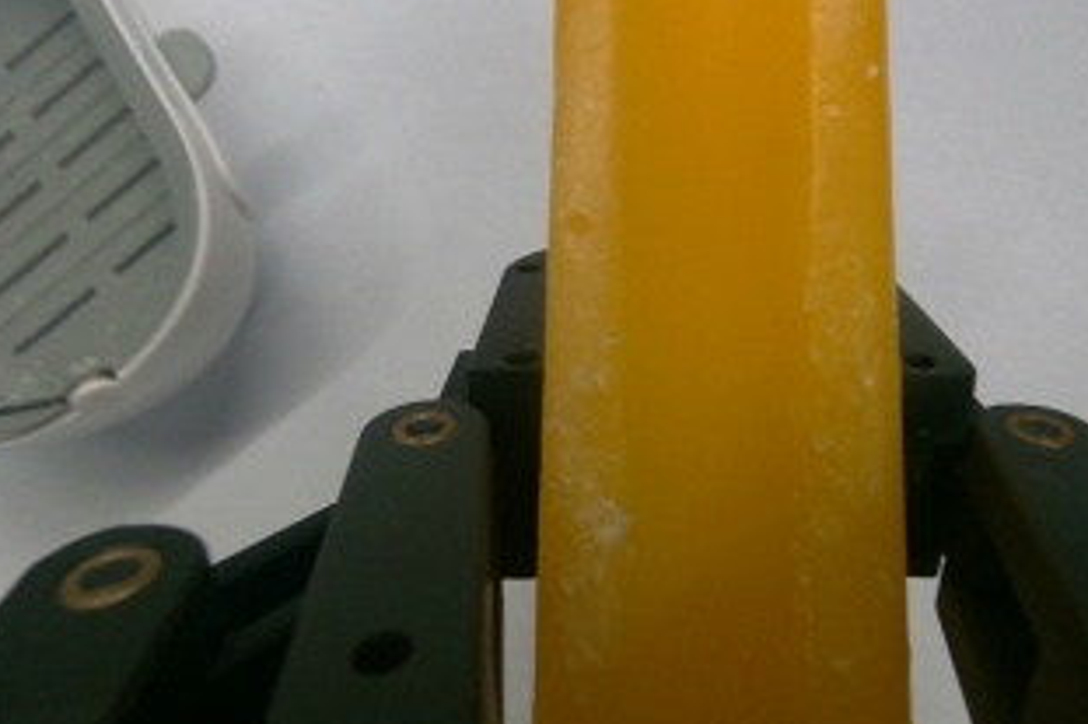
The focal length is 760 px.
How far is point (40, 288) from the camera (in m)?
0.179
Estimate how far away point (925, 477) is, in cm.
8.3
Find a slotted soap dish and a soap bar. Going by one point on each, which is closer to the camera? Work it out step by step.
Slotted soap dish: at (75, 246), depth ≈ 17.9 cm
Soap bar: at (725, 631), depth ≈ 6.9 cm
Depths: 6.9 < 17.9
Closer to the camera: soap bar
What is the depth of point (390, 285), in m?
0.213
